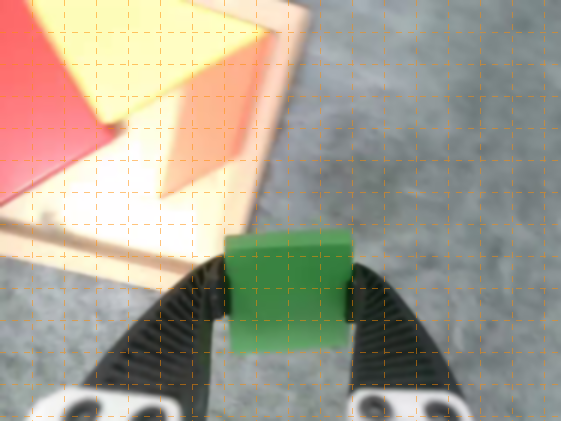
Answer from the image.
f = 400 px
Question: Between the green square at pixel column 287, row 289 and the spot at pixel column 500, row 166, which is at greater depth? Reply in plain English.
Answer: Depth comparison of the green square at pixel column 287, row 289 and the spot at pixel column 500, row 166: the farther is the spot at pixel column 500, row 166.

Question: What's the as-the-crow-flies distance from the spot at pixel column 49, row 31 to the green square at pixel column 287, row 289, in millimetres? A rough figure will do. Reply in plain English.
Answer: Measured in 3D, the distance from the spot at pixel column 49, row 31 to the green square at pixel column 287, row 289 is 130 mm.

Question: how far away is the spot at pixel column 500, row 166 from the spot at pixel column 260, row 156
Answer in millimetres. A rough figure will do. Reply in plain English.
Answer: The segment joining the spot at pixel column 260, row 156 and the spot at pixel column 500, row 166 has a length of 105 mm.

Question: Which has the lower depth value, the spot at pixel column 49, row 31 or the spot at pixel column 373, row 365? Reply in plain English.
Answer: From the camera's viewpoint, the closer of the spot at pixel column 49, row 31 and the spot at pixel column 373, row 365 is the spot at pixel column 373, row 365.

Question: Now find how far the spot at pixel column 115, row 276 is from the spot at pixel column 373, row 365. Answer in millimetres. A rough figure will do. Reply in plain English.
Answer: Between the spot at pixel column 373, row 365 and the spot at pixel column 115, row 276, the distance is 123 mm.

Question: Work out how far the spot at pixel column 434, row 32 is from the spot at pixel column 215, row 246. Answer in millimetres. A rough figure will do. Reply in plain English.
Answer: Measured in 3D, the distance from the spot at pixel column 434, row 32 to the spot at pixel column 215, row 246 is 127 mm.

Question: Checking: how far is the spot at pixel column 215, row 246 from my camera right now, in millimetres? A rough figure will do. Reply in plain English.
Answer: The distance between the lens and the spot at pixel column 215, row 246 is 174 mm.

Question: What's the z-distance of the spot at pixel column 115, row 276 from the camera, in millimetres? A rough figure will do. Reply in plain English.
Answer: From the lens, the spot at pixel column 115, row 276 is about 171 mm away.

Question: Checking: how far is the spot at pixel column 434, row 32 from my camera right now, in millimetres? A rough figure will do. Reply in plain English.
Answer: The distance between the lens and the spot at pixel column 434, row 32 is 161 mm.

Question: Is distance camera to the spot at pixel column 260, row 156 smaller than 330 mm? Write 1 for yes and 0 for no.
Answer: 1

